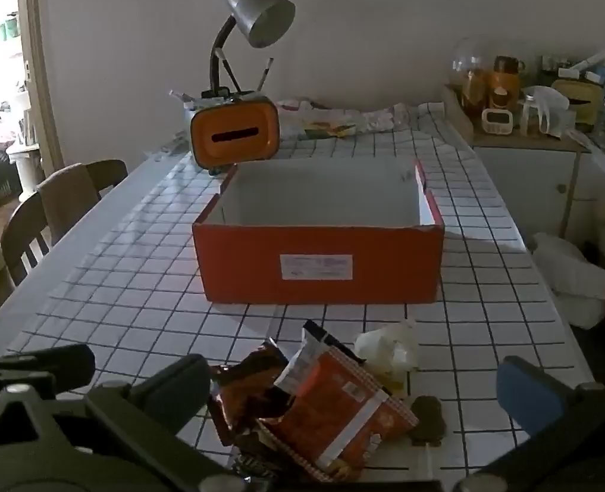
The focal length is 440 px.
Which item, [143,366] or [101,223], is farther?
[101,223]

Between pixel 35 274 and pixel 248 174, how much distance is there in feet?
1.272

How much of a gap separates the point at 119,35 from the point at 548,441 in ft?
4.848

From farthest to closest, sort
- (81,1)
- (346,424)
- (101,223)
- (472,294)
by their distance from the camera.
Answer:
(81,1) > (101,223) > (472,294) > (346,424)

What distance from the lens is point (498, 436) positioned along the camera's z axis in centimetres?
33.5

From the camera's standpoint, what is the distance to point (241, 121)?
883mm

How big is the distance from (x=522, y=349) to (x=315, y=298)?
0.241m

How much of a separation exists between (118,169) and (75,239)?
1.289 ft

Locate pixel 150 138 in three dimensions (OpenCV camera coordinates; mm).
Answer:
(-505, -349, 1369)

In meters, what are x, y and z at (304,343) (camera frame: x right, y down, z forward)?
(0.001, 0.085, 0.383)

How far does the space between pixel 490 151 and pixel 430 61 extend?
1.300 feet

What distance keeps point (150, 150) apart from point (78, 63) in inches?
15.88

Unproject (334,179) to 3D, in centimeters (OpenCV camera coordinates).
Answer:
(4.6, -9.9, 65.5)

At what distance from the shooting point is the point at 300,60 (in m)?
1.217

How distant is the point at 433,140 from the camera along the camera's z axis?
0.993 metres

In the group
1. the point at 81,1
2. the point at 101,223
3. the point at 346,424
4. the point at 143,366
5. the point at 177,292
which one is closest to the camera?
the point at 346,424

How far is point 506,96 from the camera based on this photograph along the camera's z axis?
97.2 cm

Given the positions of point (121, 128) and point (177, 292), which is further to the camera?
point (121, 128)

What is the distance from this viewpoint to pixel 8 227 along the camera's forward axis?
0.757 meters

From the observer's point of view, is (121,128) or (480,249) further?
(121,128)

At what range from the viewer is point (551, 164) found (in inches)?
37.29

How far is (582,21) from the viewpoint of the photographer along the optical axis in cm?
102.8

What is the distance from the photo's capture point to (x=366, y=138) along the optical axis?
1.045 m
